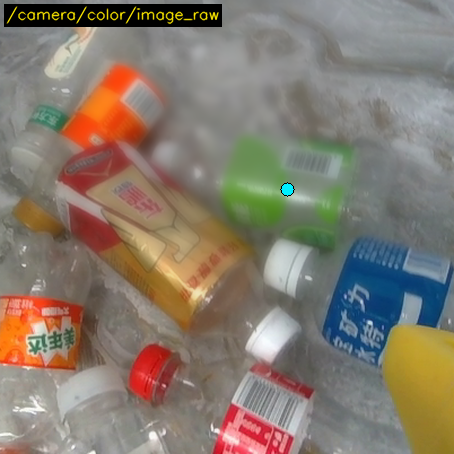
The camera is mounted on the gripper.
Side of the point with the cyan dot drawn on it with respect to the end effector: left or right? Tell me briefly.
Right, as far as I can tell.
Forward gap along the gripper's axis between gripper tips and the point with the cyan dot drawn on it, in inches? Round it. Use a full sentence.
The point with the cyan dot drawn on it is 7 in ahead.
